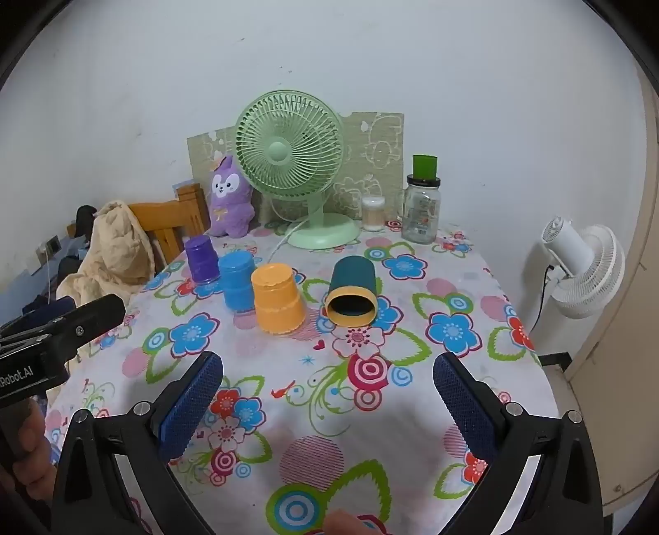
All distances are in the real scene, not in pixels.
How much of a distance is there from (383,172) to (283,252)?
32.2 centimetres

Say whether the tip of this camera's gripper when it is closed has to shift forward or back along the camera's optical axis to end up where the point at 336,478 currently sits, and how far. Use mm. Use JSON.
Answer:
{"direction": "forward", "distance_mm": 45}

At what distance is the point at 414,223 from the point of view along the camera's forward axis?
19.69 inches

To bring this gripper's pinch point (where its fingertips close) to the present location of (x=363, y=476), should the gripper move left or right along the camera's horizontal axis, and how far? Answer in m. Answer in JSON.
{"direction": "right", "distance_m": 0.030}

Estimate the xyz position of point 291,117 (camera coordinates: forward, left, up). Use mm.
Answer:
(362, 61, 279)

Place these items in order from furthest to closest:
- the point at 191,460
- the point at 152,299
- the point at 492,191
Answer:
the point at 492,191
the point at 152,299
the point at 191,460

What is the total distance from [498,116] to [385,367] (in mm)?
665

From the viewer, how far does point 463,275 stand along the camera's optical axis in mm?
413

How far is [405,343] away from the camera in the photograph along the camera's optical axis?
0.30m

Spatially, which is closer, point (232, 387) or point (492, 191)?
point (232, 387)

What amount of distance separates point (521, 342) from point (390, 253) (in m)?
0.30

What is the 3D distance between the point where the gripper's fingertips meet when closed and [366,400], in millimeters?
148

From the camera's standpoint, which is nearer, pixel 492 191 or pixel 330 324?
pixel 330 324

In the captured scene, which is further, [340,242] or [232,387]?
[340,242]

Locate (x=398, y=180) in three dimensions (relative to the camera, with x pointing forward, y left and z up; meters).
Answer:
(0.589, -0.181, 0.255)

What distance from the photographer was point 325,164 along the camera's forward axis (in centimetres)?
40.9

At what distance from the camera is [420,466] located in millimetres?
173

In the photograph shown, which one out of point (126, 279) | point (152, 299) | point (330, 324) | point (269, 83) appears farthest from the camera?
point (126, 279)

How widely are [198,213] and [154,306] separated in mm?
360

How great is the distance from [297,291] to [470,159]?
1.838 ft

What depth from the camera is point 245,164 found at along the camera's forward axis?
44.2 centimetres

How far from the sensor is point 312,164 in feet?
1.33

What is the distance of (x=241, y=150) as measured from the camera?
41.8 centimetres

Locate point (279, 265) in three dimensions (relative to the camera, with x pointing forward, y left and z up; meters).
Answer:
(0.322, 0.062, 0.021)

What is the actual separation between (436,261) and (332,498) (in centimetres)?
42.8

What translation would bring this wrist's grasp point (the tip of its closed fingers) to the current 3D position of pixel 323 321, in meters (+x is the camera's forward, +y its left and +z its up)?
(0.218, 0.007, -0.019)

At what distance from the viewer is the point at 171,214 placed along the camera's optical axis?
670 mm
